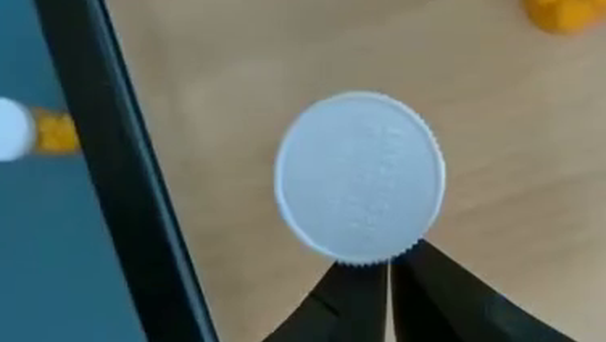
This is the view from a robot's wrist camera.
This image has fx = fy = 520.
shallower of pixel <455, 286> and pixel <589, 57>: pixel <455, 286>
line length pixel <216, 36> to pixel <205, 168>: 0.035 m
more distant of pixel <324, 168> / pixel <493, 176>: pixel <493, 176>
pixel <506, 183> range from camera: 0.140 m
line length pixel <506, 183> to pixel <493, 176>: 0.004 m
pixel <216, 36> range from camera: 0.142 m
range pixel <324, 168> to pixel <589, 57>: 0.096 m
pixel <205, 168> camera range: 0.143 m
